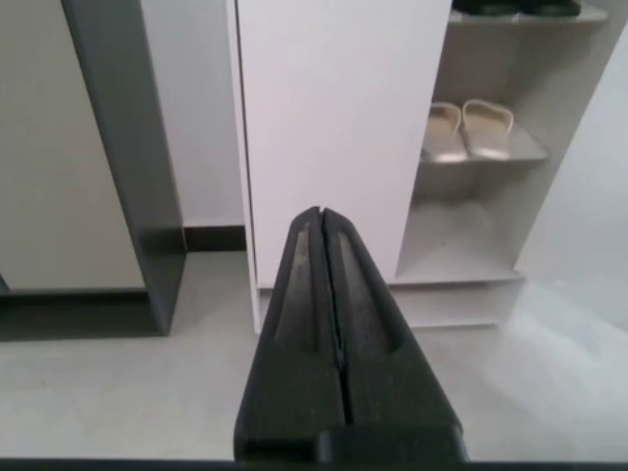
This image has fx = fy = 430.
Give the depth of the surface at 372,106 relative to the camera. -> 0.528 meters
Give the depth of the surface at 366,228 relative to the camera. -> 0.646 meters
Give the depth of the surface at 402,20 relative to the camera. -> 0.471 meters
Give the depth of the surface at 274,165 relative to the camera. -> 0.566 meters
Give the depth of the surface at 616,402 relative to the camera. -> 0.729 meters
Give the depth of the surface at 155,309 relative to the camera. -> 0.711 meters
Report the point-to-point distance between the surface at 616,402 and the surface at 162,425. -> 0.738 meters
